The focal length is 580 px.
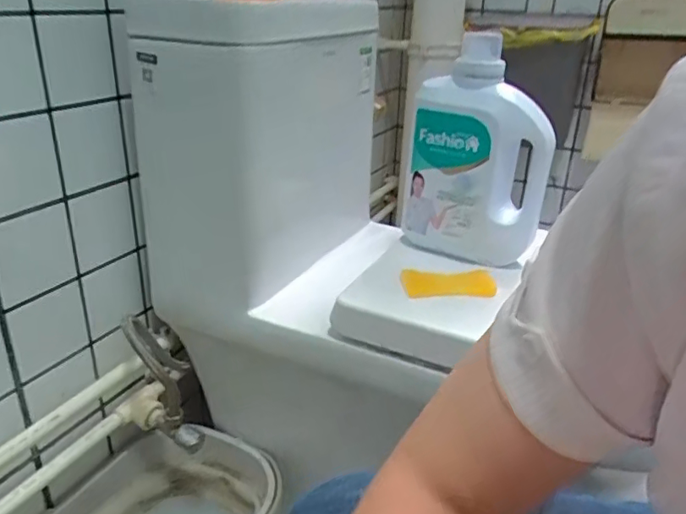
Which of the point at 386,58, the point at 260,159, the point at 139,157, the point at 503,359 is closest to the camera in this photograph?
the point at 503,359

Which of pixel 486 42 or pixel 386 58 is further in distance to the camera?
pixel 386 58

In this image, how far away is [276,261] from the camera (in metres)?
1.283

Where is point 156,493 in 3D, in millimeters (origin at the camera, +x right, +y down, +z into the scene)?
(-273, 347, 845)

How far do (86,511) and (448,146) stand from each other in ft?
2.194

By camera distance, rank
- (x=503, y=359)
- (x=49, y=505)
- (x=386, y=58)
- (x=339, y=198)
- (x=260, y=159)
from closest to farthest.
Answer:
1. (x=503, y=359)
2. (x=49, y=505)
3. (x=260, y=159)
4. (x=339, y=198)
5. (x=386, y=58)

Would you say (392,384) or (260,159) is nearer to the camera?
(392,384)

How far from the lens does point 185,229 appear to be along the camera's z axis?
42.90 inches

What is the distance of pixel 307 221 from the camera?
1.222 metres

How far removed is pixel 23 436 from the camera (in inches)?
24.80

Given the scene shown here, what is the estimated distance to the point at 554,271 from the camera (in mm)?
257

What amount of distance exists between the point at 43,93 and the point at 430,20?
91.1 centimetres

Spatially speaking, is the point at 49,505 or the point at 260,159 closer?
the point at 49,505

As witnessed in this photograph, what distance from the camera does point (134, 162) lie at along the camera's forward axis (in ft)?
2.790

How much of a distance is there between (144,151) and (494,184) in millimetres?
493

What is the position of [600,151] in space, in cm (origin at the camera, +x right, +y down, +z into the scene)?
(56.9, -23.2, 127.1)

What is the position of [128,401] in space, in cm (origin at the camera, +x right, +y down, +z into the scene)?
(-29.3, 19.7, 78.6)

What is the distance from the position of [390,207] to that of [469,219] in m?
0.780

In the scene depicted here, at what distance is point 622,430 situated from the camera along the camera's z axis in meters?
0.243

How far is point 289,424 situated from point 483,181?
0.410 metres

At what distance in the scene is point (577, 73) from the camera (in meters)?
1.232

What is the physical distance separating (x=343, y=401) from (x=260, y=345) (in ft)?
0.410

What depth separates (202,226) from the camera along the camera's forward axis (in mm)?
1106
